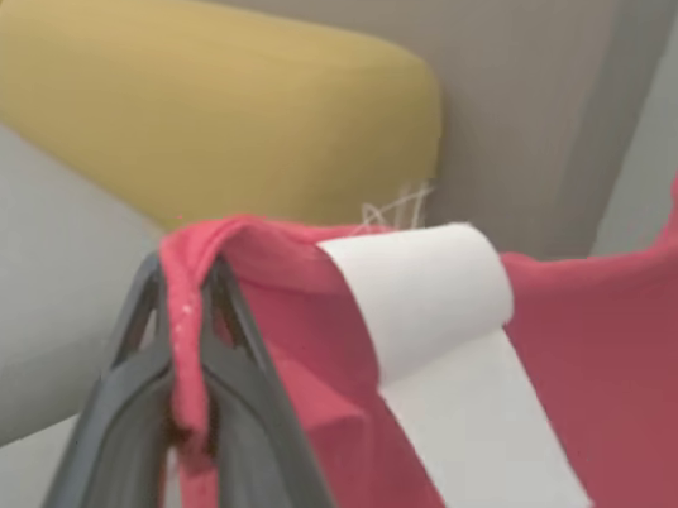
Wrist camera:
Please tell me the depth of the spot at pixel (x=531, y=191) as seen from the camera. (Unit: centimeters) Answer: I'd say 101.3cm.
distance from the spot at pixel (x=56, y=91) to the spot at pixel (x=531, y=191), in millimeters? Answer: About 957mm.
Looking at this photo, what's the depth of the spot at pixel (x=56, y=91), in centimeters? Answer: It's about 124.6cm away.
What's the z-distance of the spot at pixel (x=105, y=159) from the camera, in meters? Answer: 1.160m, roughly.
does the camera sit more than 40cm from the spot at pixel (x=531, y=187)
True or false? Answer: true
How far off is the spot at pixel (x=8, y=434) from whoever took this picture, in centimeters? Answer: The camera is 63.5cm from the spot at pixel (x=8, y=434).
